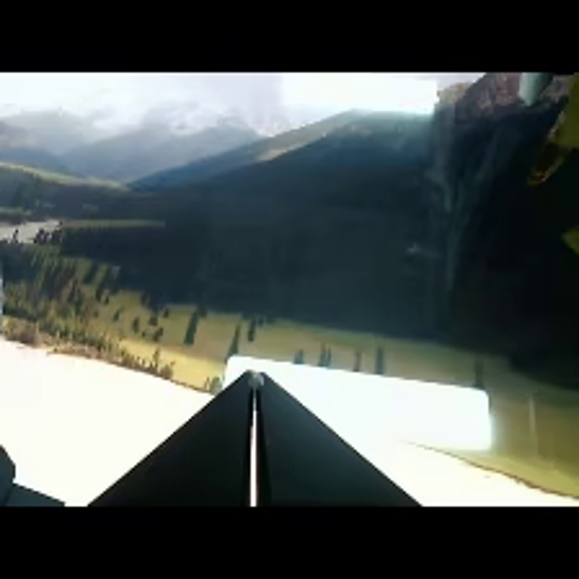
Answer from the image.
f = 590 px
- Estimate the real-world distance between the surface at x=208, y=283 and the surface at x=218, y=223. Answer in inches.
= 3.0
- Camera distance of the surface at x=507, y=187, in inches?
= 26.9
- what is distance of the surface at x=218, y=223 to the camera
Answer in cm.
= 66.0
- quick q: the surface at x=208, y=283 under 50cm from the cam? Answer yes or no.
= No
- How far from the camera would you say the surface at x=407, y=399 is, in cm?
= 55.9
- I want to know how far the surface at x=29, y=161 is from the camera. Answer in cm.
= 71.3
